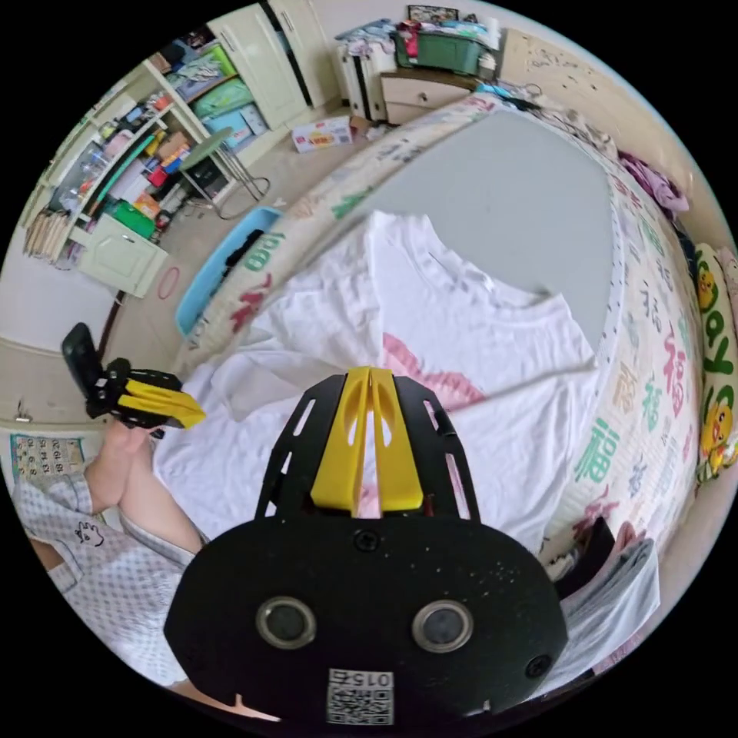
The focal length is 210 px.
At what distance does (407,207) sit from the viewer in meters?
0.280

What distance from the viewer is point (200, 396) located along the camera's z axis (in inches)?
11.18

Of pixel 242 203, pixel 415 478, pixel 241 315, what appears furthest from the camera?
pixel 242 203

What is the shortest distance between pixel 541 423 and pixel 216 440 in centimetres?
45.7

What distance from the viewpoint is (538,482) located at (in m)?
0.206

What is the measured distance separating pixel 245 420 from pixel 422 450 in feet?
0.913

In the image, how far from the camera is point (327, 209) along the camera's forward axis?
323mm

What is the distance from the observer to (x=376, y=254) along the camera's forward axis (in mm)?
273

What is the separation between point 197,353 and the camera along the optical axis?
1.017ft

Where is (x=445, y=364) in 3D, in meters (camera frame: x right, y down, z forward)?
(0.090, -0.011, 0.245)

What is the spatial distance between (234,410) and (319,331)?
169 mm

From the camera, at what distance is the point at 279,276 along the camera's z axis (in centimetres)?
31.0

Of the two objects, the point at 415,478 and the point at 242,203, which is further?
the point at 242,203

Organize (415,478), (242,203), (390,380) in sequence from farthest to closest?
(242,203) → (390,380) → (415,478)

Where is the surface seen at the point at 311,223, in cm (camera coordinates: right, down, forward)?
(-10.3, -26.9, 32.3)

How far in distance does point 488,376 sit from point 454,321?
78mm

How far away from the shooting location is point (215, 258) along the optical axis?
60.0 cm

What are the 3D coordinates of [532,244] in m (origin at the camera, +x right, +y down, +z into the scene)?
(0.260, -0.206, 0.248)

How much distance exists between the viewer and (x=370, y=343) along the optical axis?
0.259m

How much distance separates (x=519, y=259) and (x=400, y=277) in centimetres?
18.8

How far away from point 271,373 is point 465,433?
0.837ft

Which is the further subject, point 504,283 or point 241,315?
point 241,315
